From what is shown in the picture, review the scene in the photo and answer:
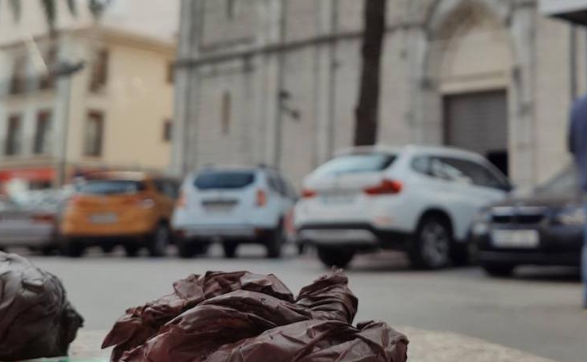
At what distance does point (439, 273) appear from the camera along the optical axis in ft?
34.8

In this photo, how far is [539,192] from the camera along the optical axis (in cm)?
1016

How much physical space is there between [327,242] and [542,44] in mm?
10962

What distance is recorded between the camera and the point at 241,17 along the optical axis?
2745 centimetres

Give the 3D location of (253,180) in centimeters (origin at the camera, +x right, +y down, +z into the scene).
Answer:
(-64, -1, 1362)

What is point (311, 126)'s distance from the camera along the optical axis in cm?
2447

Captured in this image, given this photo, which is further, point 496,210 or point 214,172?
point 214,172

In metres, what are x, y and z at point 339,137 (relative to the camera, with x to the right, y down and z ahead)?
(1.34, -1.24, 23.73)

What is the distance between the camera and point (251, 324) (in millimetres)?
2902

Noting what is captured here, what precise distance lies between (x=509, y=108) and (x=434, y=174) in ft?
33.2

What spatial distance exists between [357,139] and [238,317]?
11228 millimetres

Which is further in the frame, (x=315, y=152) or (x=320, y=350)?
(x=315, y=152)

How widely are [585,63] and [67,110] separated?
22.4 m

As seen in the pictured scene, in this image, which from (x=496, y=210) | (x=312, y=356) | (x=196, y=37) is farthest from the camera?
(x=196, y=37)

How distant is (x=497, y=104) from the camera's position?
2138 centimetres

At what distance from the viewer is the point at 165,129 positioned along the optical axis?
45.9m

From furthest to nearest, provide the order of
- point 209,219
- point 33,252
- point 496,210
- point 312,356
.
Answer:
point 33,252 → point 209,219 → point 496,210 → point 312,356

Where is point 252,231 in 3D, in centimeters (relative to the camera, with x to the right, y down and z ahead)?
(-64, 80, 1338)

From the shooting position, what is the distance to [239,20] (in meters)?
27.5

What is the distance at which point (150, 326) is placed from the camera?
3.13 meters

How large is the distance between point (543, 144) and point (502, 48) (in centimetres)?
327

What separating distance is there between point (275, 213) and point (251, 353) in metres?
11.0

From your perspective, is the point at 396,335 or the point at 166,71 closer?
the point at 396,335
